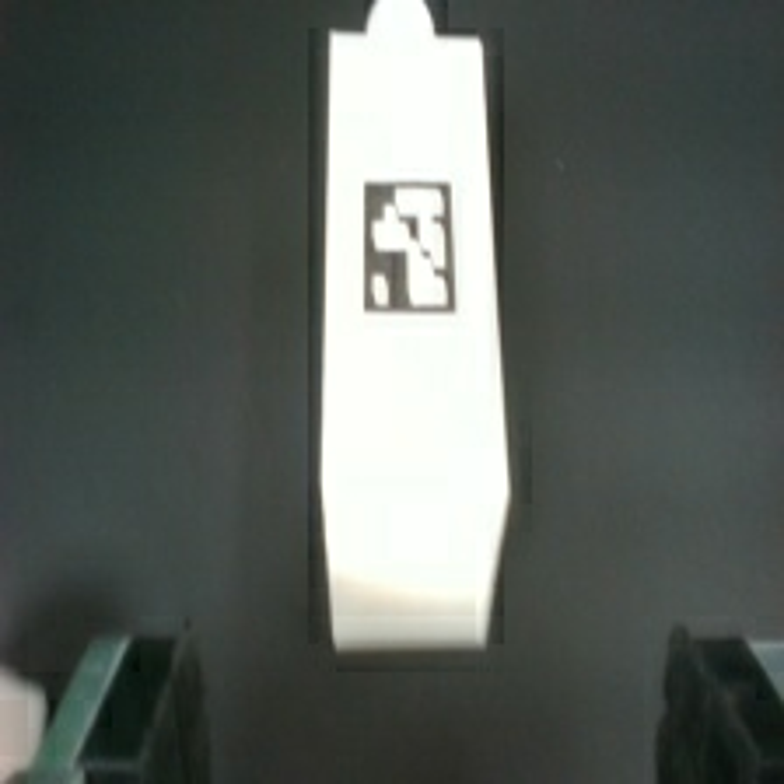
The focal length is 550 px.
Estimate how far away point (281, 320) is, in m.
0.148
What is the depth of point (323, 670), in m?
0.125
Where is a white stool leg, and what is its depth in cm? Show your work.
Position in the image: (421, 351)
Edges: (323, 325), (498, 325)
Size in pixels = 498 - 323 = 175 px
Physical size ~ 3.5 cm
Depth = focal length * physical size / size in pixels = 550 * 3.5 / 175 = 11.0 cm
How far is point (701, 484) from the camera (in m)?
0.139
